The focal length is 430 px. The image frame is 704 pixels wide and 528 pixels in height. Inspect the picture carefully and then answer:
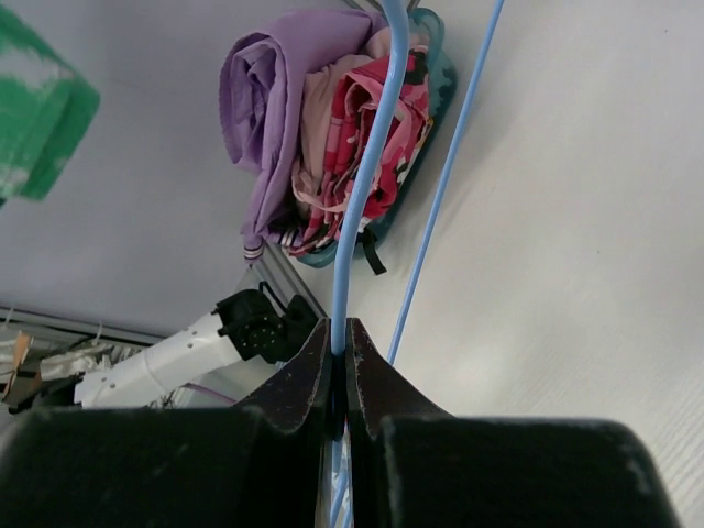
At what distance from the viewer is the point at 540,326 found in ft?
1.308

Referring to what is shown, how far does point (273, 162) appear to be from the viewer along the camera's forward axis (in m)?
0.455

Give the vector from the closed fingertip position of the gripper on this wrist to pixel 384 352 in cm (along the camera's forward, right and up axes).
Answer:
(39.3, 4.5, -8.6)

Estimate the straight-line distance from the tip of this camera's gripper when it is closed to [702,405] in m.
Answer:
0.298

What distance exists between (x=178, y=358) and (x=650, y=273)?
1.665ft

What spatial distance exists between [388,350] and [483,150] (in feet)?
0.875

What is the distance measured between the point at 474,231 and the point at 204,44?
1.630 ft

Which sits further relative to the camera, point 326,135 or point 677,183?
point 326,135

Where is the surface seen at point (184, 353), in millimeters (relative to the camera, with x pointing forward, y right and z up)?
(537, -210, -108)

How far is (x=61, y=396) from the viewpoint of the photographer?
520 mm

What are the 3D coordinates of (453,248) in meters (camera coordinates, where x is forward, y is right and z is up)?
(0.502, 0.119, 0.023)

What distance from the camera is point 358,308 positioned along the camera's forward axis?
0.597 meters

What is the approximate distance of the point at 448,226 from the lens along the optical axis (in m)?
0.519

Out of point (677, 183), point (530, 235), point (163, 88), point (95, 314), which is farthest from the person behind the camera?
point (95, 314)

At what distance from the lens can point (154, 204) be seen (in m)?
0.743

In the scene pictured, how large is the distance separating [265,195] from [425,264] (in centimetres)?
20.7

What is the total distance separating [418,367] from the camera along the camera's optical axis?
494 millimetres

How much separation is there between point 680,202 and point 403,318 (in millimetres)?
296

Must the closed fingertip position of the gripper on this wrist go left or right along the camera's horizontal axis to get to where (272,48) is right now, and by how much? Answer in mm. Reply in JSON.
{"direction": "left", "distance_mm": 71}

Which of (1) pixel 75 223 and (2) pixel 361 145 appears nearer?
(2) pixel 361 145

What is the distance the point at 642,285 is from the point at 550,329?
0.083m

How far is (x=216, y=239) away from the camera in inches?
32.60

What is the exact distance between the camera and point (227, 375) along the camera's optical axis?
849mm

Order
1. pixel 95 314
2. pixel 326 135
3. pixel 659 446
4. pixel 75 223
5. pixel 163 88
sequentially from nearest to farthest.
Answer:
pixel 659 446, pixel 326 135, pixel 163 88, pixel 75 223, pixel 95 314

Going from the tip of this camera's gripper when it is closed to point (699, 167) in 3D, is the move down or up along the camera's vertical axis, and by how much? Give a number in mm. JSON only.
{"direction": "up", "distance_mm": 99}

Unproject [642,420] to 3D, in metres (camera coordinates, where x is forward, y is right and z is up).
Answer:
(0.320, 0.219, -0.115)

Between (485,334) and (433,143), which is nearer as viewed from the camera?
(485,334)
